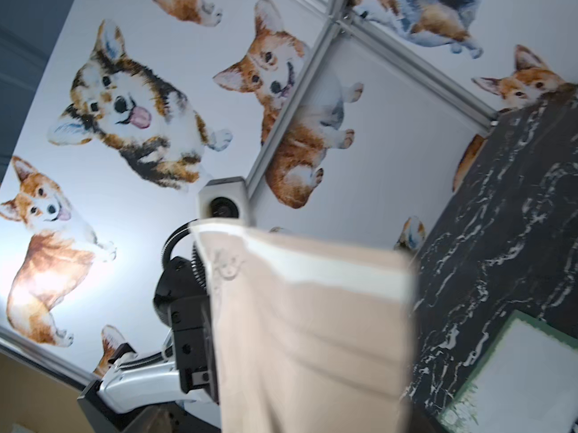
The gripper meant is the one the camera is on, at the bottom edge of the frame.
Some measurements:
The gap between the jaw tips and the paper at 535,383 is about 34.9 centimeters.
